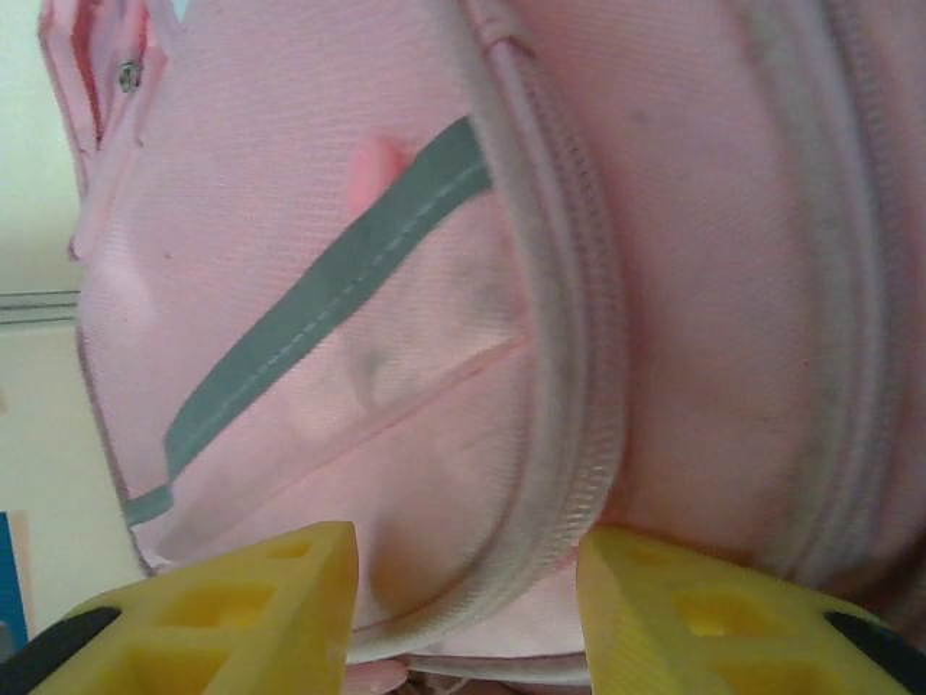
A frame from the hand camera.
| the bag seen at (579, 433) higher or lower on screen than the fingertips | Higher. |
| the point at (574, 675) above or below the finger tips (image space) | Below. |
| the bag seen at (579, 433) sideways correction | Right 0.6 in. |
